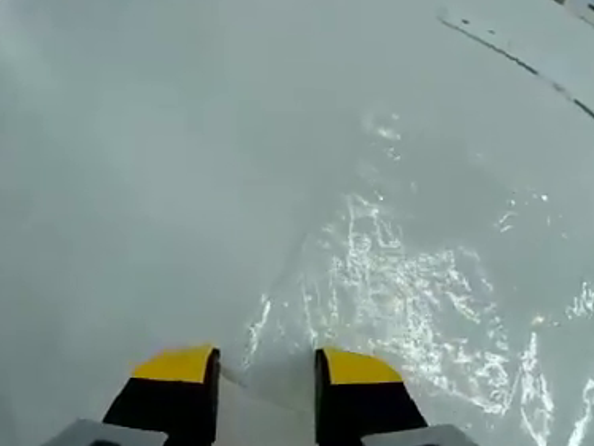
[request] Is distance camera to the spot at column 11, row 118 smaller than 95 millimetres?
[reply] no
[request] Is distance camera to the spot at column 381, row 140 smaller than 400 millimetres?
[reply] yes
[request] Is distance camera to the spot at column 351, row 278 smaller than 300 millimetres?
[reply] yes
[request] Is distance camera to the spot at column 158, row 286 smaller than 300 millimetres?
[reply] yes
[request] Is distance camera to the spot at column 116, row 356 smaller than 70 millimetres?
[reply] no
